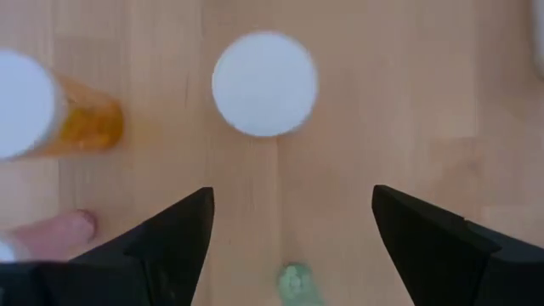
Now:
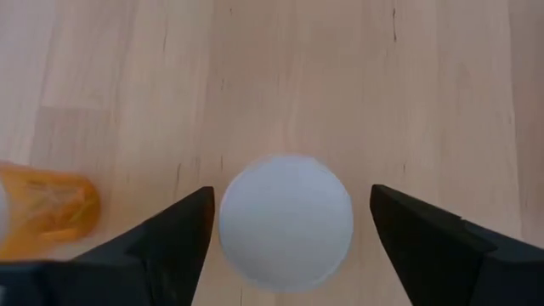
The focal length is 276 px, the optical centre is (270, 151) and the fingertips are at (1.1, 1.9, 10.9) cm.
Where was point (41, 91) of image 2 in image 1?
[52, 21]
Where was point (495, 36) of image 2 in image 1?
out of view
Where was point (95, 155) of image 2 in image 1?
[111, 78]
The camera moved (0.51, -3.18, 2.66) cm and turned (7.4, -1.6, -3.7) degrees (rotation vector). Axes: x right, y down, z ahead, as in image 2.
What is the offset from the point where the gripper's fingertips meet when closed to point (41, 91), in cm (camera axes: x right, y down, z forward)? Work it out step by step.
In image 1: (52, 21)
Lens distortion: small
Without the rotation = (52, 21) rotated by (-7.4, 1.6, 3.7) degrees = (82, 52)
Parallax in x = 82 - 41 = 41 px
Pixels from centre = 82 - 270 = -188 px
Depth = (focal length * move right - pixels from centre * move ahead) / parallax = (276 * 0.51 - (-188) * 2.66) / 41 = (140.76 - (-500.08)) / 41 = 640.84 / 41 = 15.6 cm
Right of the camera: about -13.1 cm
Down from the camera: about -3.5 cm
From the fingertips = (right, down, depth) - fingertips = (-13.1, -3.5, 15.6) - (1.1, 1.9, 10.9) = (-14.2, -5.4, 4.7) cm
Would closing now pinch that exact spot? no
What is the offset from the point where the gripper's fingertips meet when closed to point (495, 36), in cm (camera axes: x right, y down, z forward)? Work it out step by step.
In image 1: out of view, so can't triangulate
Estimated depth: about 17.1 cm
Right of the camera: about 14.1 cm
Down from the camera: about -7.3 cm
From the fingertips = (right, down, depth) - fingertips = (14.1, -7.3, 17.1) - (1.1, 1.9, 10.9) = (13.0, -9.2, 6.2) cm
Would closing now pinch that exact spot? no
